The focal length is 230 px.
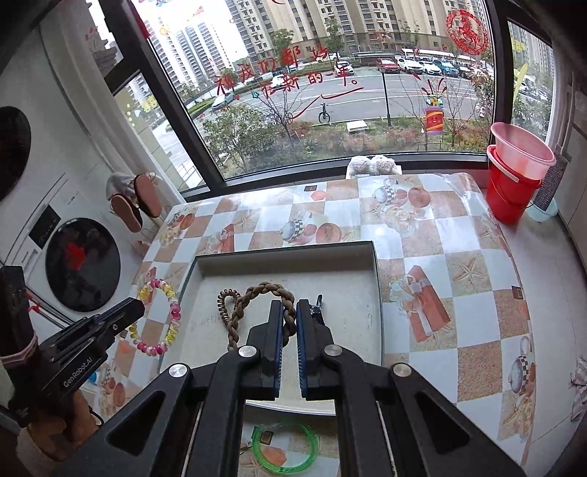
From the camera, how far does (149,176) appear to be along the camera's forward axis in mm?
1002

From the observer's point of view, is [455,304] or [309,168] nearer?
[455,304]

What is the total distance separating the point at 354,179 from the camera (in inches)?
16.34

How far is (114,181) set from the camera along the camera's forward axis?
89.0cm

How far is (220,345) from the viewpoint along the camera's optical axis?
28.9cm

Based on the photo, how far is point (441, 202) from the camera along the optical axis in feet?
1.011

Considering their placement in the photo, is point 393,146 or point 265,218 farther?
point 393,146

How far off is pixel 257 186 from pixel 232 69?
0.697 metres

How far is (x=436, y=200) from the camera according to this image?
1.033ft

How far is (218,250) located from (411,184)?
381 mm

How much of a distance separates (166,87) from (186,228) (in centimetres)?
92.3

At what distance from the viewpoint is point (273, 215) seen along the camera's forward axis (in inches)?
16.74

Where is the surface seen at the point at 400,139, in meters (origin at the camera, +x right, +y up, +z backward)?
(0.583, 0.576, -0.959)

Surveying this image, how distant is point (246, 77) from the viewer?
81.7 centimetres

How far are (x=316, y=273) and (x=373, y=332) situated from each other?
0.379ft

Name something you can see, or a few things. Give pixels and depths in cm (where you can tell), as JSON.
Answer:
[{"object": "braided brown bracelet", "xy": [257, 294]}, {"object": "desk", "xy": [459, 239], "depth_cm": 26.1}]

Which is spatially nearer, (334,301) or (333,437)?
(333,437)

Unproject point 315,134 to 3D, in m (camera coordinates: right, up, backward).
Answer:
(0.143, 0.595, -1.043)
